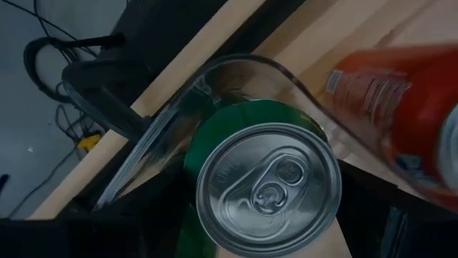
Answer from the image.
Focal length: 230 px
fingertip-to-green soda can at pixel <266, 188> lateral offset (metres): right by 0.003
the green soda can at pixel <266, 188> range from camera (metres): 0.086
